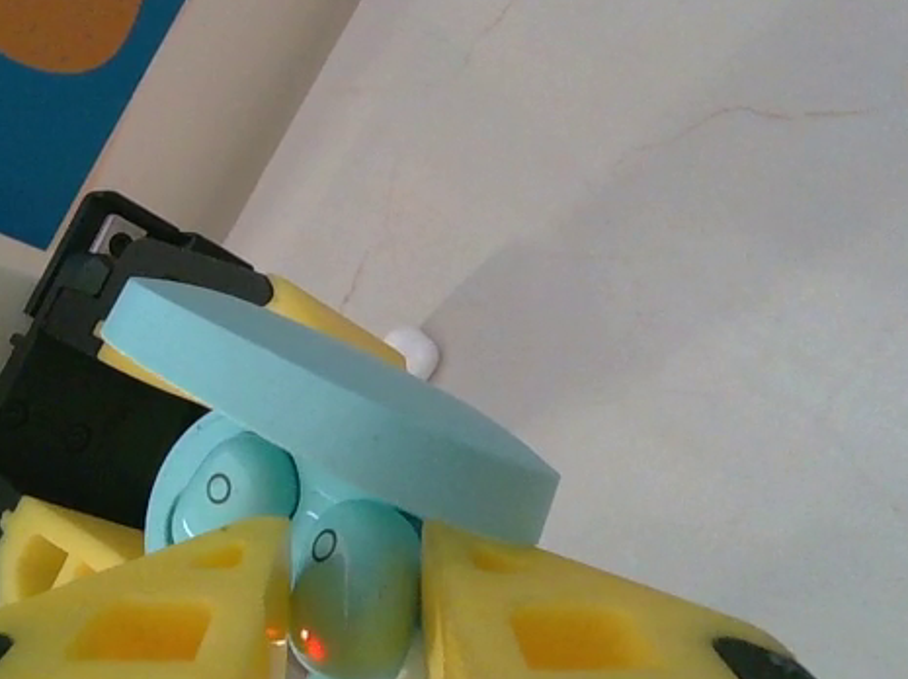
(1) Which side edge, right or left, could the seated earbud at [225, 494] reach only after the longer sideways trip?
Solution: right
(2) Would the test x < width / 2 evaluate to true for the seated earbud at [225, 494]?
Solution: yes
